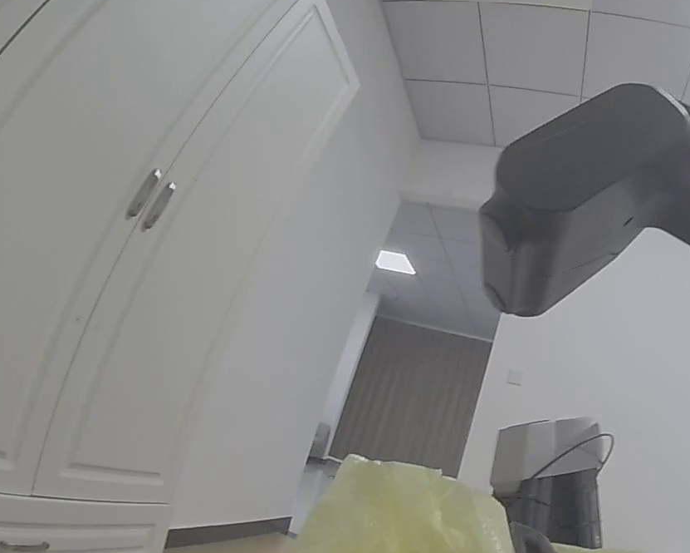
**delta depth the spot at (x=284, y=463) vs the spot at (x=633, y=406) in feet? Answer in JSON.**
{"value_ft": 1.8}

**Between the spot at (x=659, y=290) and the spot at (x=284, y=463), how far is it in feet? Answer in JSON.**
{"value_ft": 8.1}

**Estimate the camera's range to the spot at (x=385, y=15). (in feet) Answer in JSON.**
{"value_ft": 7.9}

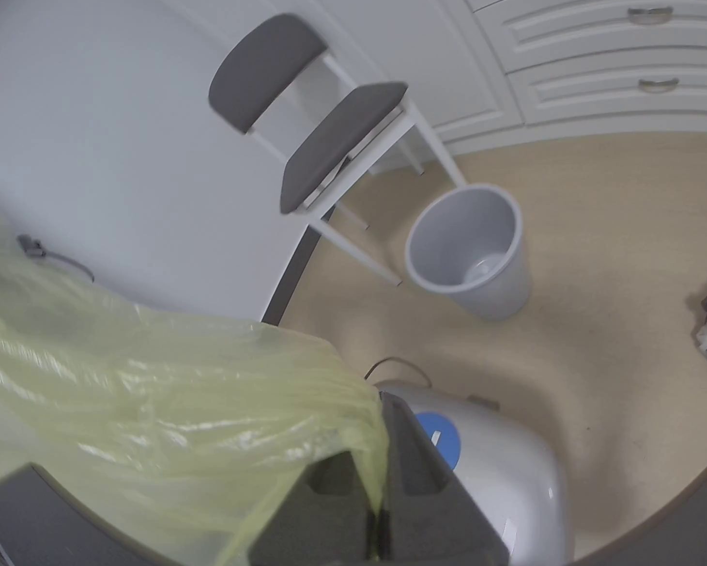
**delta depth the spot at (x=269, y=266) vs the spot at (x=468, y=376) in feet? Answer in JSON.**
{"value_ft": 2.2}

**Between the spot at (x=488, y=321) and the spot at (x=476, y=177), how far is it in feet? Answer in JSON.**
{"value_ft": 1.6}

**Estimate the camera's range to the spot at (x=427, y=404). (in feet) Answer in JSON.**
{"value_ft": 1.1}

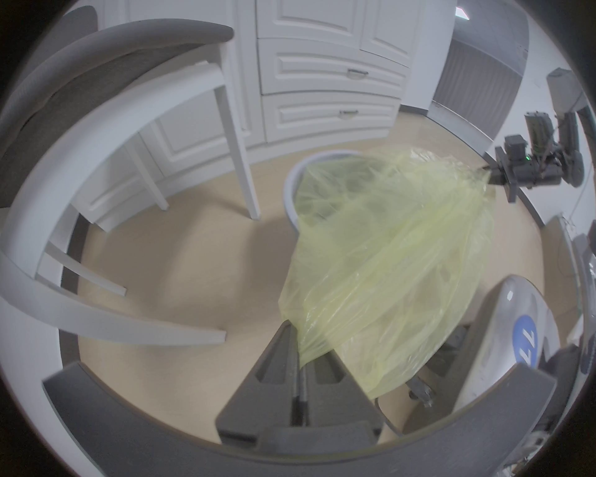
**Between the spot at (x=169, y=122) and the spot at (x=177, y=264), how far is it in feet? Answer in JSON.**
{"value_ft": 1.4}

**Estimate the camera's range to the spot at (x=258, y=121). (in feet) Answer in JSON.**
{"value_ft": 1.6}

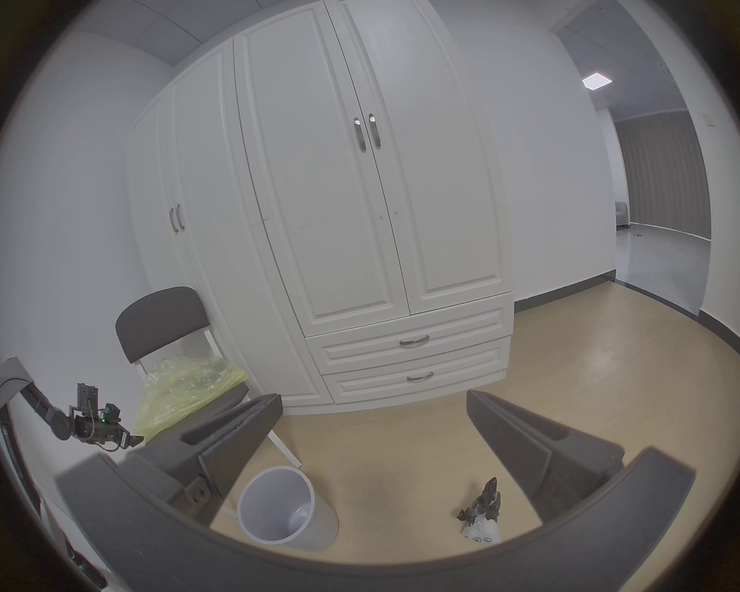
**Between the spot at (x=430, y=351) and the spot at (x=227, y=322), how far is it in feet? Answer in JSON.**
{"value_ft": 2.7}

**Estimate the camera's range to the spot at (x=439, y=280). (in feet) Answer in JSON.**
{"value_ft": 2.1}

